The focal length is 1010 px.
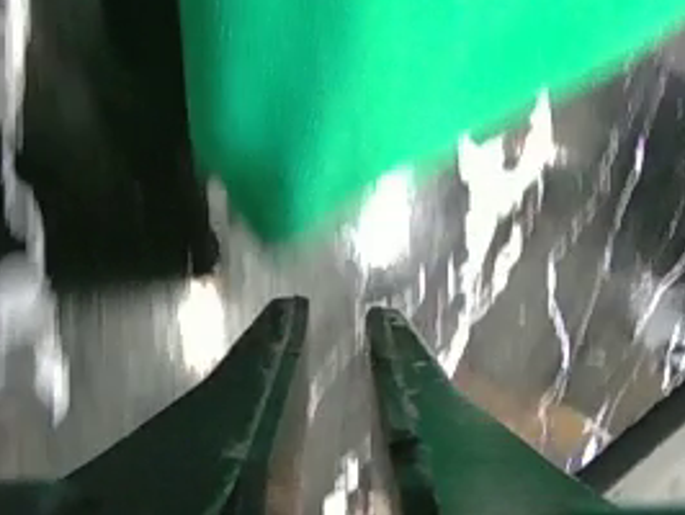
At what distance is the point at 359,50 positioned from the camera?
0.107 metres

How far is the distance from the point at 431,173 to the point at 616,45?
1.46 inches

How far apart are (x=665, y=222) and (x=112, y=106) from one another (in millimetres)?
187

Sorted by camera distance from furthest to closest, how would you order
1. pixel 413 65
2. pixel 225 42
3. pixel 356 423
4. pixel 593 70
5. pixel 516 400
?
pixel 516 400 → pixel 356 423 → pixel 593 70 → pixel 413 65 → pixel 225 42

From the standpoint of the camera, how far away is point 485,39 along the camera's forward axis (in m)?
0.131

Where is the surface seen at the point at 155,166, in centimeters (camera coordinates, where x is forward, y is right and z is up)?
(12.7, -2.4, 1.2)

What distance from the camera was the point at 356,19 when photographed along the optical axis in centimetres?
10.4

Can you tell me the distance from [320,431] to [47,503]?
16.6 cm

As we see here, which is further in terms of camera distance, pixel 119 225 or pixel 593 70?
pixel 593 70

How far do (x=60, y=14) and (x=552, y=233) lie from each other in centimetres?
14.0

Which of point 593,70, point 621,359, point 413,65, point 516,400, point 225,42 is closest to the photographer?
point 225,42

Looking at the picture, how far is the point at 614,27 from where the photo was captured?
0.156 m

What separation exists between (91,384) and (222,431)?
0.054 m

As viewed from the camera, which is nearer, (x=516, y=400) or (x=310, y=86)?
(x=310, y=86)

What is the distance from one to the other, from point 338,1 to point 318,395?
0.340 feet

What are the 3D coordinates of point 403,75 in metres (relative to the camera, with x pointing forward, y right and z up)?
(0.119, 0.007, 0.022)

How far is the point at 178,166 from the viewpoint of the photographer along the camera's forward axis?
13.0cm

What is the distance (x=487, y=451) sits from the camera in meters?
0.091

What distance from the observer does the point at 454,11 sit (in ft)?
0.396

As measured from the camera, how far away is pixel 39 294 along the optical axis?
126 millimetres

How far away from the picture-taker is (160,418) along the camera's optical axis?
0.099m

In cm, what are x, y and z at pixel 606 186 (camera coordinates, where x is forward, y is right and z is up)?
(22.6, 6.0, 1.6)

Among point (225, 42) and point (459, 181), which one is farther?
point (459, 181)
